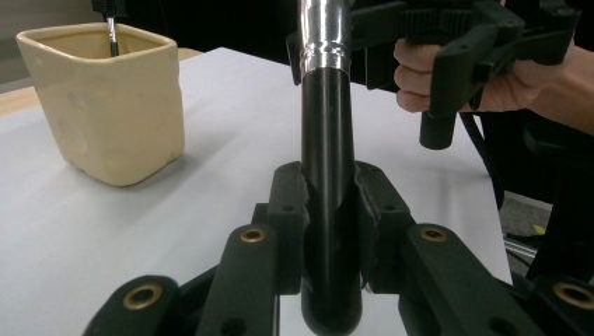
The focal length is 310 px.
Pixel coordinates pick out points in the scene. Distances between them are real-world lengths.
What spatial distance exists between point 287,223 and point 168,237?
0.179 metres

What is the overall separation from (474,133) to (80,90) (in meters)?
0.364

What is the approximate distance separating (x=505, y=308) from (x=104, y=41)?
0.317m

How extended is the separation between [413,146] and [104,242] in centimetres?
34.8

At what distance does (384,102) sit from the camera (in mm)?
500

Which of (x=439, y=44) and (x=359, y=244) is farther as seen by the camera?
(x=439, y=44)

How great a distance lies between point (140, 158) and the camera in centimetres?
24.5

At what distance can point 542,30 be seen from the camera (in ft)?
0.401

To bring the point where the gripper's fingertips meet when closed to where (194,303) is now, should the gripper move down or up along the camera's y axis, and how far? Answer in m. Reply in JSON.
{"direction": "down", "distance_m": 0.021}

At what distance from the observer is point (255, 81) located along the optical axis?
0.491 meters

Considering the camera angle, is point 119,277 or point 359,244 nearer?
point 359,244

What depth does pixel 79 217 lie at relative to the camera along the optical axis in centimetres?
22.4

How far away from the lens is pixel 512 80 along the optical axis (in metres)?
0.208

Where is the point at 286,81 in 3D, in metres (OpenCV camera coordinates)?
(-0.019, -0.146, 0.512)

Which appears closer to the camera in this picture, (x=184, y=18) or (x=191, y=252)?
(x=191, y=252)

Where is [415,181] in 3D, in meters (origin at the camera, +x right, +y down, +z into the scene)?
(0.127, 0.014, 0.327)

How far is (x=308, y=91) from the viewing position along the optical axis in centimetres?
8.7

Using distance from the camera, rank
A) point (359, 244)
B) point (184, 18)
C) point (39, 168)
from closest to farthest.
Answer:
point (359, 244) → point (39, 168) → point (184, 18)

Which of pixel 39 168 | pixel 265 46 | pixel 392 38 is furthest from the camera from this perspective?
pixel 265 46

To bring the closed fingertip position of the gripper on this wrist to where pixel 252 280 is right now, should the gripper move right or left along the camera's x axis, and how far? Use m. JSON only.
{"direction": "left", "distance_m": 0.018}

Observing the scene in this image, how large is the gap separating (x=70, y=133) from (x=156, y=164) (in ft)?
0.211

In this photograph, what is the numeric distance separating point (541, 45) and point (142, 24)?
144.5 centimetres

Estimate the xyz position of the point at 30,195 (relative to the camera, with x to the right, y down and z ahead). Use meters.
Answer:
(-0.207, 0.021, 0.233)

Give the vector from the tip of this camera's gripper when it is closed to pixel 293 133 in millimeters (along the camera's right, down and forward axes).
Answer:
(-15, -50, 259)

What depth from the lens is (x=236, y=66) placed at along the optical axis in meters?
0.534

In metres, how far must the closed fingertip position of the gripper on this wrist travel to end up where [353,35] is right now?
0.104

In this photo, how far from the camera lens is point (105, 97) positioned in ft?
0.662
